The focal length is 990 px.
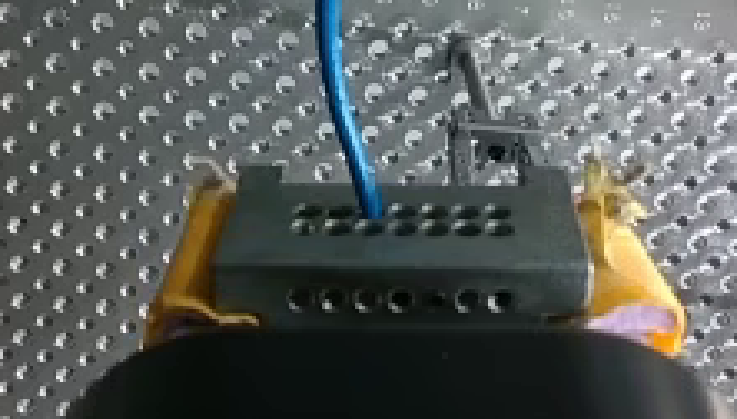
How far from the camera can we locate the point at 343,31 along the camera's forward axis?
1.416 feet

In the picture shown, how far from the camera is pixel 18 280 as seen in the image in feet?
1.590

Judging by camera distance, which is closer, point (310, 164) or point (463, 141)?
point (463, 141)

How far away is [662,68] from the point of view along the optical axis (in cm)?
43.6

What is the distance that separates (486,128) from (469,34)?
0.101 m

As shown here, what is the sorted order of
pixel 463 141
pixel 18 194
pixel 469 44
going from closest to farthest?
pixel 463 141 → pixel 469 44 → pixel 18 194

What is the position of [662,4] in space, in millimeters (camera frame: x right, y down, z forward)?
(127, -88, 424)

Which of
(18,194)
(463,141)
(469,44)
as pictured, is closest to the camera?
(463,141)

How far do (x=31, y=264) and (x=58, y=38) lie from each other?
0.372 ft

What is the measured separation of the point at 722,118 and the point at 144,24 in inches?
10.29

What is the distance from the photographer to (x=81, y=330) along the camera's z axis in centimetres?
49.6

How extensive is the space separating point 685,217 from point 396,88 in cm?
15.1

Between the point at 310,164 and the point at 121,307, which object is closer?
the point at 310,164

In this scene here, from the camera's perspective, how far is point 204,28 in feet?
1.421

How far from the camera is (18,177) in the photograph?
463 mm

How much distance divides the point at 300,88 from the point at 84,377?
0.189 metres

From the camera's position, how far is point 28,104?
448 millimetres

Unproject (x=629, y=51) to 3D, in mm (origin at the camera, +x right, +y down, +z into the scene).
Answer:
(116, -70, 436)

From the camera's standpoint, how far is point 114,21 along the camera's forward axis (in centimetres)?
43.1

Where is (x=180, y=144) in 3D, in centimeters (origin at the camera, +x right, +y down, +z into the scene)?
(-8.5, -3.0, 45.4)

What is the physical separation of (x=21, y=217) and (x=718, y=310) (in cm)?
33.8

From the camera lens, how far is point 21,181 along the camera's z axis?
46.4cm

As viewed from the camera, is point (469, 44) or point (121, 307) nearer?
point (469, 44)
